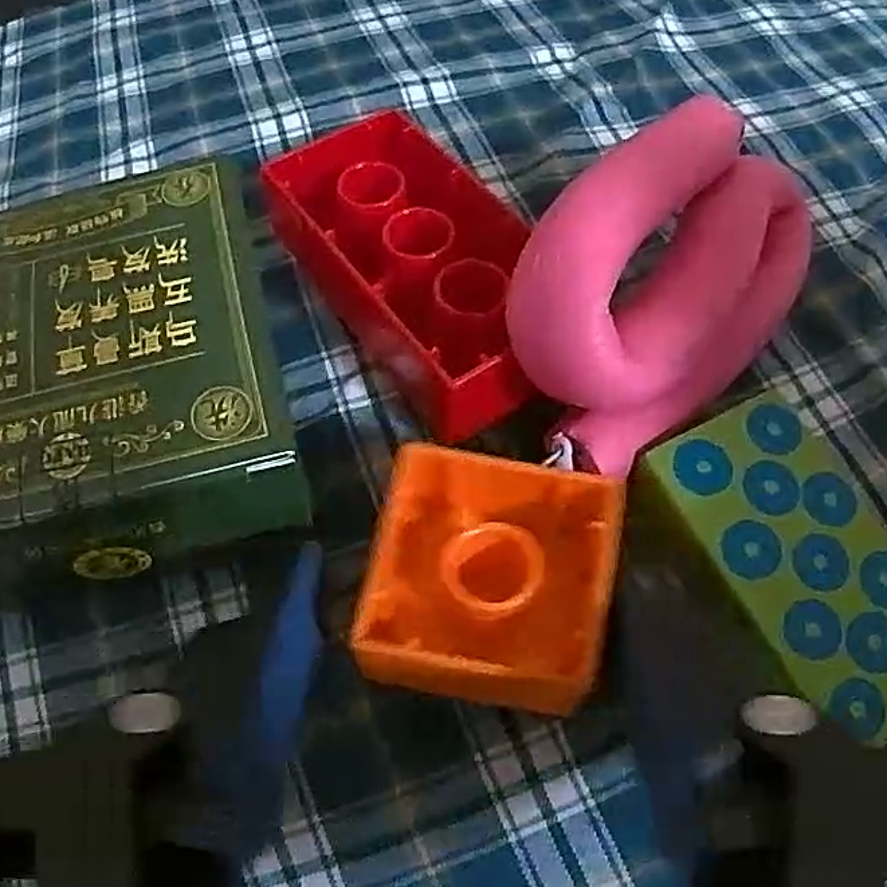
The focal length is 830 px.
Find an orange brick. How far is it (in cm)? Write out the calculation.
Pixel: (495, 560)
Edges: (371, 557), (609, 602)
Size in the image = √((609 - 371)² + (602 - 557)²) = 242 px
Actual size ≈ 3.2 cm
Distance from the camera = focal length × actual size / size in the image = 830 × 3.2 / 242 = 11.0 cm
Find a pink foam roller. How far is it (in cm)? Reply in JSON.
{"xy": [638, 372], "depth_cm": 12.0}
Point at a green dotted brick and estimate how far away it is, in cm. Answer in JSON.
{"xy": [772, 511], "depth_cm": 12.0}
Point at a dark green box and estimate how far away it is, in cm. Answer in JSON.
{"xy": [93, 422], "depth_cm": 11.0}
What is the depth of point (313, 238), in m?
0.146
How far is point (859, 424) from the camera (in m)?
0.146
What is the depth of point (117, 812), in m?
0.062
